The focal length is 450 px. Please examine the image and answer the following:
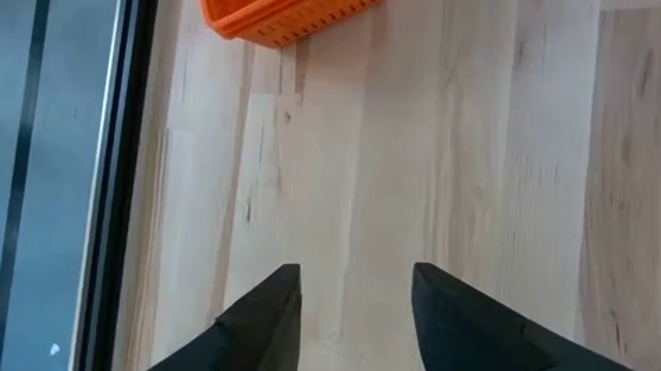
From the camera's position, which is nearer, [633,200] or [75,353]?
[633,200]

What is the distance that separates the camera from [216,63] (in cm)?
34.9

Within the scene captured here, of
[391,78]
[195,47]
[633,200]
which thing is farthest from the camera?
[195,47]

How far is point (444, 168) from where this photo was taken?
0.282 metres

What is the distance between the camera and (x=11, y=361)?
1.553 metres

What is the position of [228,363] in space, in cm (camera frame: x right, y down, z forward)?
(-1.4, 2.4, 5.9)

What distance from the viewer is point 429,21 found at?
29.8 cm

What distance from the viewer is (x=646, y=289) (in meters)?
0.239

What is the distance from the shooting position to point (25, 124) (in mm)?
1636

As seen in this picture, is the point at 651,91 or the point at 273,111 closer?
the point at 651,91

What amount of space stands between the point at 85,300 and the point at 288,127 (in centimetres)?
21.5

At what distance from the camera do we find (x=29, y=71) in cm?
166.1

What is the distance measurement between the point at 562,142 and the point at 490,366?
229 millimetres

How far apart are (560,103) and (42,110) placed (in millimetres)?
1810

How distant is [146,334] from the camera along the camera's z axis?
1.117 ft

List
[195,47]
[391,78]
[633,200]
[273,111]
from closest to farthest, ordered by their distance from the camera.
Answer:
[633,200] < [391,78] < [273,111] < [195,47]

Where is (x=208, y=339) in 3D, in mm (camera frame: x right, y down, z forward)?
(-19, 24, 67)

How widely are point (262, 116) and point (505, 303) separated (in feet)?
0.673

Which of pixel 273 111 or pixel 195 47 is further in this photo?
pixel 195 47

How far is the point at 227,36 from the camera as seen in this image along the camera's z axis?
0.288 m

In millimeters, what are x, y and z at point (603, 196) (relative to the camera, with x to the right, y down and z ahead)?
(151, 6, 252)

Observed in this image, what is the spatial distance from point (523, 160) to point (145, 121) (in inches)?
11.19

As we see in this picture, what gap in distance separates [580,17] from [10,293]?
75.59 inches
